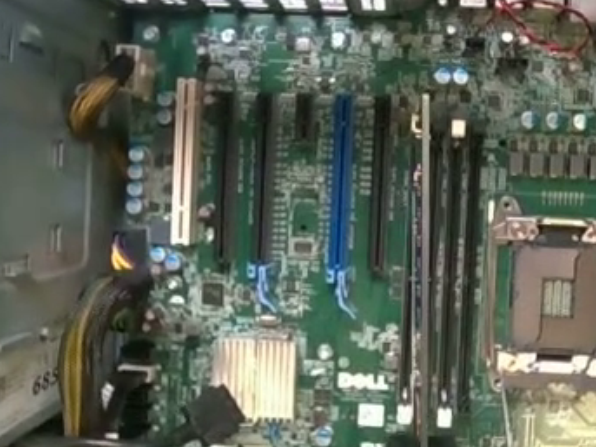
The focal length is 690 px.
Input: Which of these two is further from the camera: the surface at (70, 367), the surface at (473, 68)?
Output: surface at (473, 68)
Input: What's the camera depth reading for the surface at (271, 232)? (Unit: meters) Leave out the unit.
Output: 0.368
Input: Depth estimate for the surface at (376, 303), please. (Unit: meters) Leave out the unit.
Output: 0.364
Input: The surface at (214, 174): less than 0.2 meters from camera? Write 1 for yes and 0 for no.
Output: 0
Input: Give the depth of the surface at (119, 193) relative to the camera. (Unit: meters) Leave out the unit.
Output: 0.381
